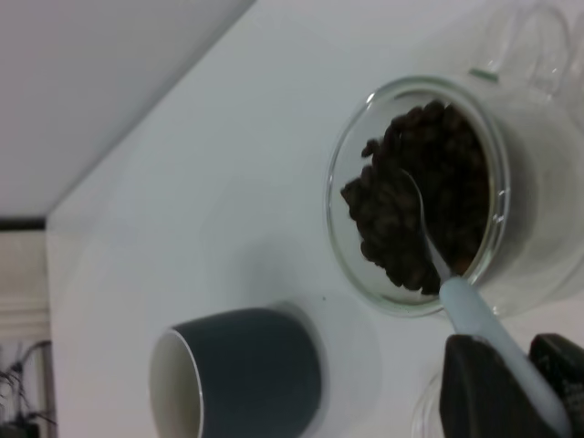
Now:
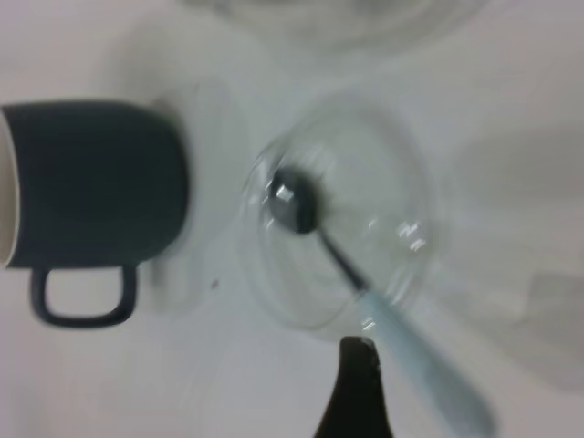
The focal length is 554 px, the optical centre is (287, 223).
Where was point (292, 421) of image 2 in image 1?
out of view
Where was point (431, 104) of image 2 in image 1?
hidden
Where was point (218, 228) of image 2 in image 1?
[351, 421]
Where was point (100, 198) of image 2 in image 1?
[256, 402]
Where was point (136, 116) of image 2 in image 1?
[275, 323]
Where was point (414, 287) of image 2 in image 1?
out of view
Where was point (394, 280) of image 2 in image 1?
out of view
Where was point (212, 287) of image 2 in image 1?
out of view
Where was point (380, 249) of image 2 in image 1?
out of view
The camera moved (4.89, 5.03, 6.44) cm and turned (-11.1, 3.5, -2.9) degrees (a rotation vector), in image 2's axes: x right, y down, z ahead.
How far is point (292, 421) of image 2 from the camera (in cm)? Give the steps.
In image 1: out of view, so can't triangulate
Estimated depth ≈ 25.2 cm
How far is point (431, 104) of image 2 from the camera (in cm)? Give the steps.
In image 1: hidden, so can't triangulate
Estimated depth ≈ 18.5 cm
